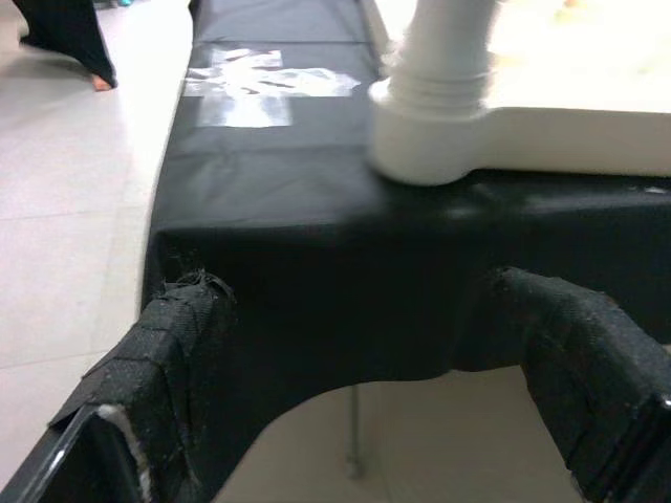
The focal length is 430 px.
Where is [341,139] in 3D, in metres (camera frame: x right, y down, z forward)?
(0.001, -0.060, 0.240)

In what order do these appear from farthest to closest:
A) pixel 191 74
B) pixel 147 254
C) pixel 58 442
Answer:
pixel 191 74 → pixel 147 254 → pixel 58 442

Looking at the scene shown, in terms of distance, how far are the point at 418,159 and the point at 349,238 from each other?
55mm

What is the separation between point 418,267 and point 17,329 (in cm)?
106.5

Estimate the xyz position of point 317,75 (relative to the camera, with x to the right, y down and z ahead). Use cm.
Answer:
(-1.6, -12.5, 31.1)

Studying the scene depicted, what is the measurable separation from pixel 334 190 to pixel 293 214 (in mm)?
27

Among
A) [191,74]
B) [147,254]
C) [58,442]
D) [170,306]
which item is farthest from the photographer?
[191,74]

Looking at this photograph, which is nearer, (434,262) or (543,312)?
(543,312)

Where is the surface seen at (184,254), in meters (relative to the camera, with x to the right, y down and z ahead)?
(-0.063, 0.003, 0.171)

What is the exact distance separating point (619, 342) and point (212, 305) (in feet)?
0.247

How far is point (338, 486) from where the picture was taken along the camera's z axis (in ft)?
2.380

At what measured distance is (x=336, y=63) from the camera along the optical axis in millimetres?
332

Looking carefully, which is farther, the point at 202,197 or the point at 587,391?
the point at 202,197

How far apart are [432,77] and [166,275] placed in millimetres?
139

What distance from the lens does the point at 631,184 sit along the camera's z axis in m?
0.216

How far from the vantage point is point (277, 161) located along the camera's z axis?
0.218 meters

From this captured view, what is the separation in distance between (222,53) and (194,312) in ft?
1.015

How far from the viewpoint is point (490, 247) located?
0.628ft

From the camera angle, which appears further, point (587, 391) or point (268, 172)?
point (268, 172)

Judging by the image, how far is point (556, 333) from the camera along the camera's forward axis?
0.079m

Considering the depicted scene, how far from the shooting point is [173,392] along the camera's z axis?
2.77 inches

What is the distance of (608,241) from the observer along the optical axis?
20.1cm

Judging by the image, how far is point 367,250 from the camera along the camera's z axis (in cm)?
18.2
